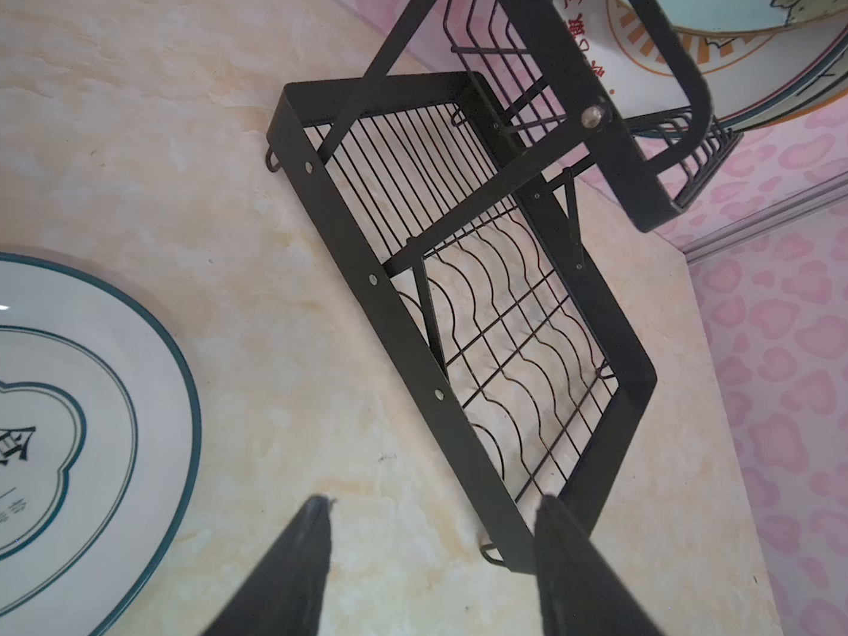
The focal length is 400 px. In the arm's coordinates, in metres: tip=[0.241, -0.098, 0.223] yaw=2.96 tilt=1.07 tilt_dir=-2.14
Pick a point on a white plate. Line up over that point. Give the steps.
White plate: pixel (37, 433)
Going straight down, the gripper lands at: (227, 517)
Gap right in the image: about -0.104 m
Gap up in the image: about 0.039 m
Image right, in the arm's axes = (cos(yaw), sin(yaw)) = (cos(2.96), sin(2.96)) = (-0.984, 0.181)
Image up, in the arm's axes = (-sin(yaw), cos(yaw)) = (-0.181, -0.984)
Move = gap right * image right + gap up * image up = -0.104 * (-0.984, 0.181) + 0.039 * (-0.181, -0.984) = (0.095, -0.057) m
Goal = tip + move = (0.241, -0.098) + (0.095, -0.057) = (0.336, -0.155) m
Length of the move = sqrt(0.095^2 + (-0.057)^2) = 0.111 m
Lined up to begin with (within 0.02 m)? 0.111 >= 0.02, so no
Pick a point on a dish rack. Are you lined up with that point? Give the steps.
Dish rack: pixel (434, 167)
Going straight down, the gripper lands at: (227, 517)
Gap right in the image: about 0.152 m
Gap up in the image: about 0.340 m
Image right, in the arm's axes = (cos(yaw), sin(yaw)) = (cos(2.96), sin(2.96)) = (-0.984, 0.181)
Image up, in the arm's axes = (-sin(yaw), cos(yaw)) = (-0.181, -0.984)
Move = gap right * image right + gap up * image up = 0.152 * (-0.984, 0.181) + 0.340 * (-0.181, -0.984) = (-0.211, -0.307) m
Goal = tip + move = (0.241, -0.098) + (-0.211, -0.307) = (0.030, -0.405) m
Length of the move = sqrt((-0.211)^2 + (-0.307)^2) = 0.373 m
Lined up (within 0.02 m)? 0.373 >= 0.02, so no
